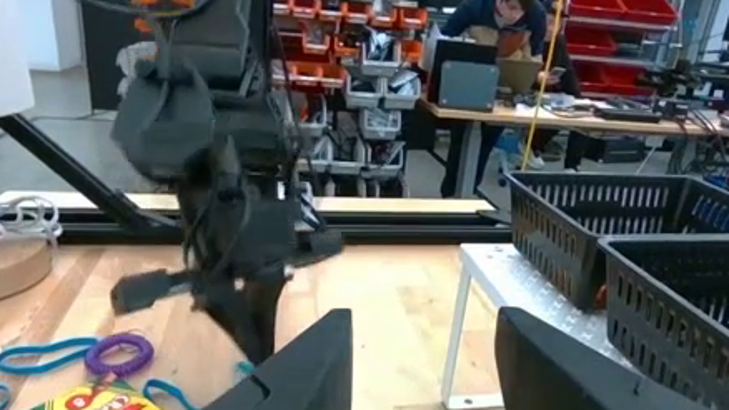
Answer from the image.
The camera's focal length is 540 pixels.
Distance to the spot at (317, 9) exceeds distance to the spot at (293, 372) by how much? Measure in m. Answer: 2.10 m
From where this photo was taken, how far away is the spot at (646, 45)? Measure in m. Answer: 4.72 m
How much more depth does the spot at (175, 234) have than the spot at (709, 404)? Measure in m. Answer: 0.46 m
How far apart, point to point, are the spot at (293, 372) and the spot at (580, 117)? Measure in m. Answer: 2.59 m
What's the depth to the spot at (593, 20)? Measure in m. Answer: 4.54 m
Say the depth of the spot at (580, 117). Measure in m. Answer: 2.43 m
